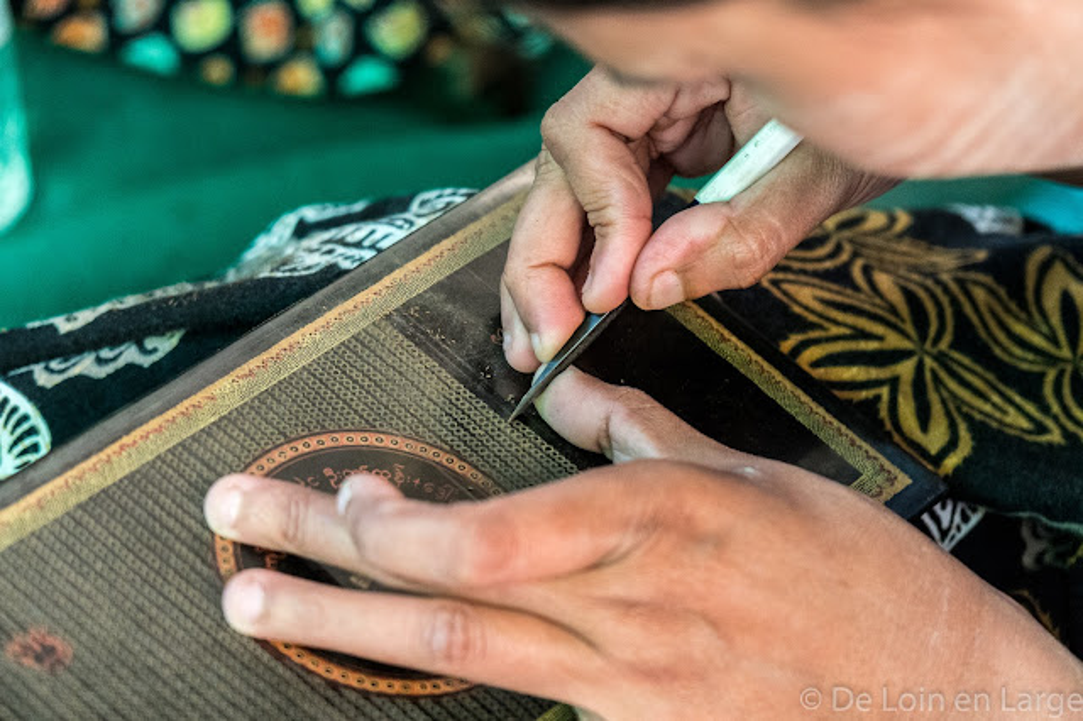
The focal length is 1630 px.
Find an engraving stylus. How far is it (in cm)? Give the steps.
Pixel: (711, 192)
Endpoints: (508, 418), (786, 127)
Apparent size = sqrt((786 - 508)^2 + (418 - 127)^2) = 402 px
Physical size ≈ 11.5 cm
Depth = focal length * physical size / apparent size = 1630 * 11.5 / 402 = 46.6 cm
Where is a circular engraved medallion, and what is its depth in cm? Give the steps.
Pixel: (330, 474)
Endpoints: (340, 681), (368, 430)
Apparent size = sqrt((368 - 340)^2 + (681 - 430)^2) = 253 px
Physical size ≈ 6.8 cm
Depth = focal length * physical size / apparent size = 1630 * 6.8 / 253 = 43.8 cm
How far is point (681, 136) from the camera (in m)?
0.509
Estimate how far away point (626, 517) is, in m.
0.386
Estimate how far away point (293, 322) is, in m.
0.465
